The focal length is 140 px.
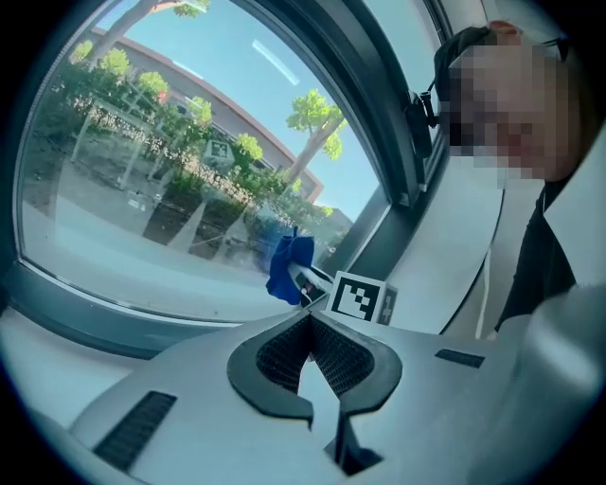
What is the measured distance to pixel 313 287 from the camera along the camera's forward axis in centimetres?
21.3

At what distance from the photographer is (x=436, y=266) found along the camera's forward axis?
0.366 meters

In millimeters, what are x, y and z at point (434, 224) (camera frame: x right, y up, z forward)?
(437, 61, 392)

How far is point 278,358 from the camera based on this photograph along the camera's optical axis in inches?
2.67

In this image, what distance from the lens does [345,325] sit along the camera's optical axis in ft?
0.266

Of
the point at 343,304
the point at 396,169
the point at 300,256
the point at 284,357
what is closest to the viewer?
the point at 284,357

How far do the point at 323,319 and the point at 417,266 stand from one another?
47.4cm

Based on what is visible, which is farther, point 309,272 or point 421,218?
point 421,218

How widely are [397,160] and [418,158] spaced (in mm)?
89

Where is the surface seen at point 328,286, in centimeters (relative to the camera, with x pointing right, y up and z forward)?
(3.5, -7.0, 21.8)

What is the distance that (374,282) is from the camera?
0.157 m

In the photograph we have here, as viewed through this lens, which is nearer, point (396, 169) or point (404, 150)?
point (404, 150)

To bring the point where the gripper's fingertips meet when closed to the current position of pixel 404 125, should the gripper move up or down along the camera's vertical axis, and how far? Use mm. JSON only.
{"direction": "up", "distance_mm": 313}

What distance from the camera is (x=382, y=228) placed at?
1.591 feet

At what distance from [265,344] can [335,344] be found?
0.042 meters

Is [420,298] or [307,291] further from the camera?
[420,298]

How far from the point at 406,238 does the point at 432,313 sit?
10.35 inches

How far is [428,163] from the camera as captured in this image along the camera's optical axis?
38.6cm

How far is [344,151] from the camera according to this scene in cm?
31.3

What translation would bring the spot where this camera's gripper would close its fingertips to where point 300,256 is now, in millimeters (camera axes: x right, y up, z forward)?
(-18, 26, 162)

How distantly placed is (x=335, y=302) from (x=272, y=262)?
15.8 centimetres

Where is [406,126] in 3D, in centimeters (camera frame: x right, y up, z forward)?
(22.9, 26.3, 23.3)

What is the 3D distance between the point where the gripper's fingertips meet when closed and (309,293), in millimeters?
111

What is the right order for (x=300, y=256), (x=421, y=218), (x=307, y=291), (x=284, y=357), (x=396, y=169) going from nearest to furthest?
(x=284, y=357), (x=307, y=291), (x=300, y=256), (x=396, y=169), (x=421, y=218)

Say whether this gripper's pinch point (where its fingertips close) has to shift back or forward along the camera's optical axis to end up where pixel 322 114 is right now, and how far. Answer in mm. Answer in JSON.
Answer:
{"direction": "forward", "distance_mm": 129}

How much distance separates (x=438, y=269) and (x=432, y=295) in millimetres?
85

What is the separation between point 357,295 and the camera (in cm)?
16.3
